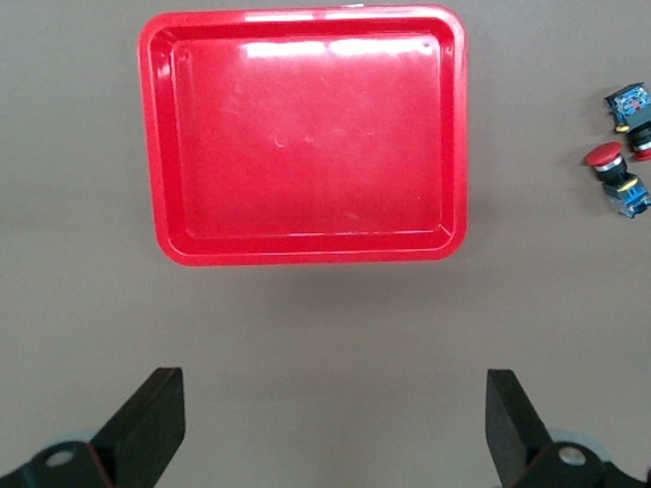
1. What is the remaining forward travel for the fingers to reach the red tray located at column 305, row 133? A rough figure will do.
Ignoring sideways offset, the red tray located at column 305, row 133 is ahead of the fingertips along the gripper's pointing direction by 40cm.
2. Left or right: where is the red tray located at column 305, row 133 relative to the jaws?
To line up with the red tray located at column 305, row 133, the gripper must shift left.
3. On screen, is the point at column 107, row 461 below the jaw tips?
Yes.
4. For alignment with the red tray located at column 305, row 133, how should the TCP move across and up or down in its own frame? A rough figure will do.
Aligning the claw with the red tray located at column 305, row 133 in the gripper's frame takes 6cm left and 8cm up.
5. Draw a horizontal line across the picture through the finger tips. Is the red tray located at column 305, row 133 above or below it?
In the picture, the red tray located at column 305, row 133 is above the finger tips.
